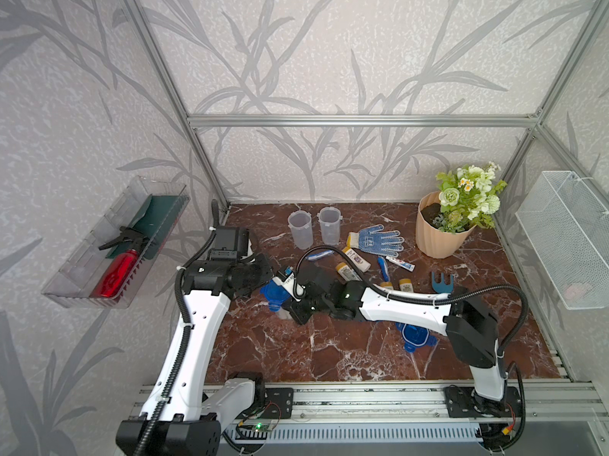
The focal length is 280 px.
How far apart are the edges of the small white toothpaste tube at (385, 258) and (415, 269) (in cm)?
11.4
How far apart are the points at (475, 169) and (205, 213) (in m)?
1.008
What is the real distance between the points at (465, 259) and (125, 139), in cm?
112.0
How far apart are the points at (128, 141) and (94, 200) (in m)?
0.191
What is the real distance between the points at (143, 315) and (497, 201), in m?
1.081
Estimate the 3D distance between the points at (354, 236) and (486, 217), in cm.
46.9
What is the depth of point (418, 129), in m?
1.021
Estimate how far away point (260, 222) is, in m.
1.165
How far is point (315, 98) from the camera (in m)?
0.925
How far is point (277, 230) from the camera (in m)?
1.140
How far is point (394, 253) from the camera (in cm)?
106.3
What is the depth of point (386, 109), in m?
0.963
